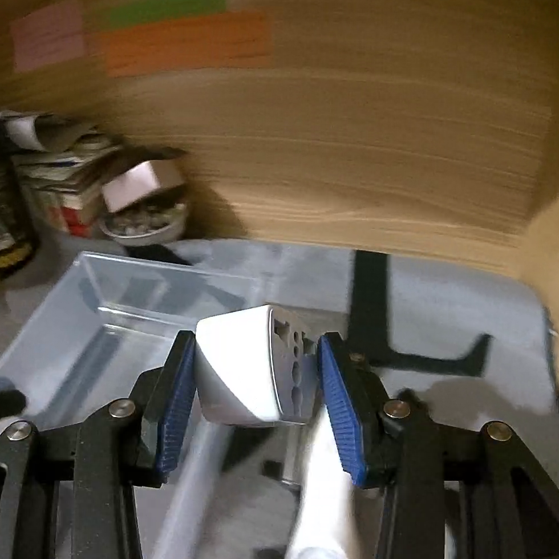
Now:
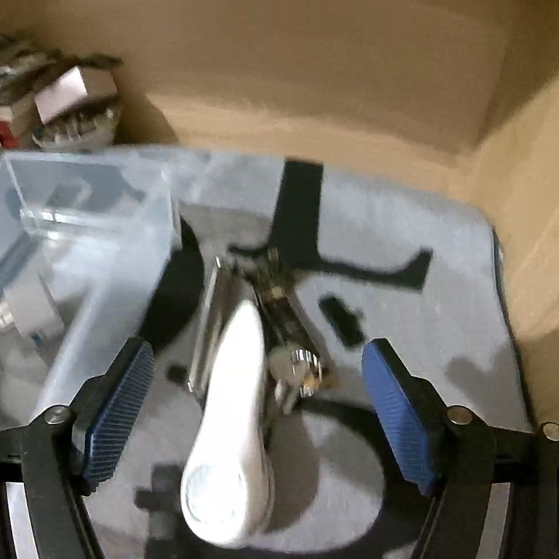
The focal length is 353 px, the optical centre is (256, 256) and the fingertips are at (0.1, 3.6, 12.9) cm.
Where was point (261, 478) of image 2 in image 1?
[354, 554]
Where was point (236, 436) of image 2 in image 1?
[333, 522]
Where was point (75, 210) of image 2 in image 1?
[155, 308]
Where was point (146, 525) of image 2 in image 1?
out of view
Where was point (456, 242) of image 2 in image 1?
[512, 324]
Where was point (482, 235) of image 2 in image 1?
[535, 314]
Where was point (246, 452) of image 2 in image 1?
[340, 529]
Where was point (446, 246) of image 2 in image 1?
[503, 329]
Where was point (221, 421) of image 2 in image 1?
[319, 510]
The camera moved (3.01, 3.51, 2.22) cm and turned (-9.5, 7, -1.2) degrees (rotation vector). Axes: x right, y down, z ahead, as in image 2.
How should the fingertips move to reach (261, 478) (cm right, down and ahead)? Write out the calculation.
Same point in image 1: (354, 554)
Lens distortion: too large to triangulate
Estimated depth ≈ 14.3 cm
Right of the camera ≈ 0.3 cm
Down from the camera ≈ 10.5 cm
Offset = (right, down, depth) - fingertips = (0.3, 10.5, 14.3) - (0.1, 3.6, 12.9) = (0.2, 6.9, 1.4) cm
Between the fingers? no
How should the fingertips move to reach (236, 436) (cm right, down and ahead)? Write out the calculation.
Same point in image 1: (333, 522)
Lens distortion: too large to triangulate
Estimated depth ≈ 15.4 cm
Right of the camera ≈ -0.9 cm
Down from the camera ≈ 8.6 cm
Offset = (right, down, depth) - fingertips = (-0.9, 8.6, 15.4) - (0.1, 3.6, 12.9) = (-1.0, 5.0, 2.5) cm
Between the fingers? no
